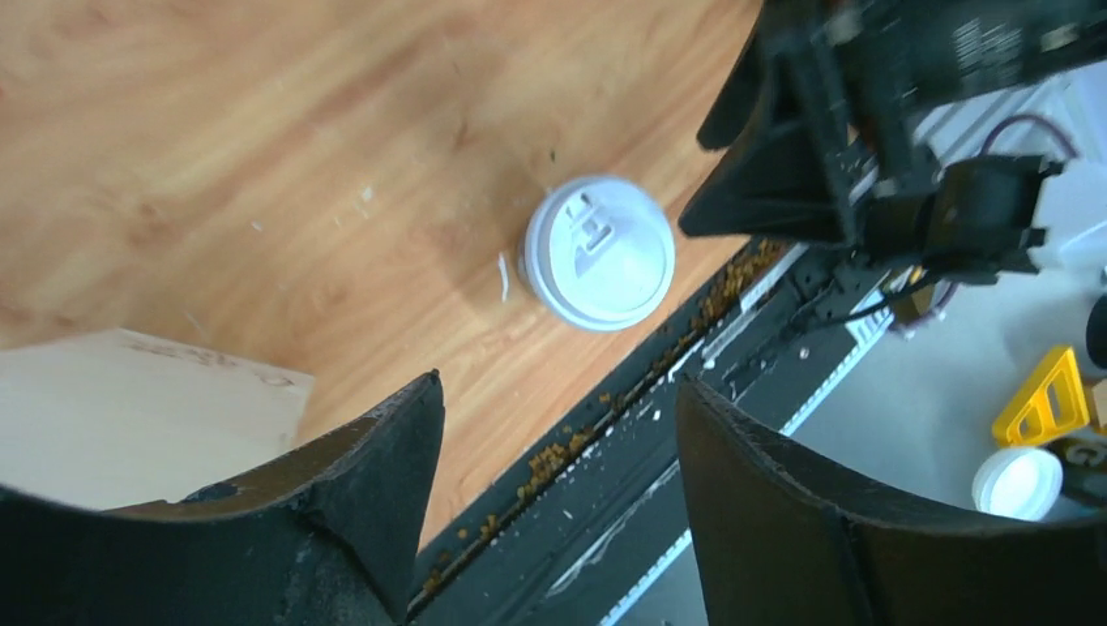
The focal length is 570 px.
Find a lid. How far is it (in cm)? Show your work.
Pixel: (1016, 483)
Opposite edges: (977, 475), (1059, 489)
Size in pixels = sqrt((1059 - 977)^2 + (489 - 475)^2) = 83 px
Physical size ≈ 8.6 cm
Depth = focal length * physical size / size in pixels = 570 * 8.6 / 83 = 59.1 cm
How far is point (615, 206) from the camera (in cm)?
31.7
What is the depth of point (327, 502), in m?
0.072
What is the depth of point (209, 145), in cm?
34.0
